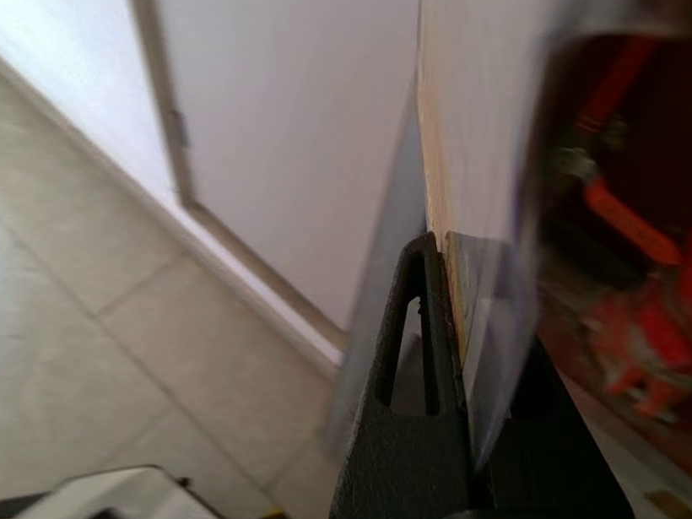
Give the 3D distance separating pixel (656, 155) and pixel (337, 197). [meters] Approximately 0.575 meters.
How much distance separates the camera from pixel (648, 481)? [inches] Approximately 15.8 inches.
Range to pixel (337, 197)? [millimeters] Approximately 923 millimeters.
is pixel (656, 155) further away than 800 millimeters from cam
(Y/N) N.
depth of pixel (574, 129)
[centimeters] Approximately 35.1 centimeters.
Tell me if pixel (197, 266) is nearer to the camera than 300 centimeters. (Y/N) Y.
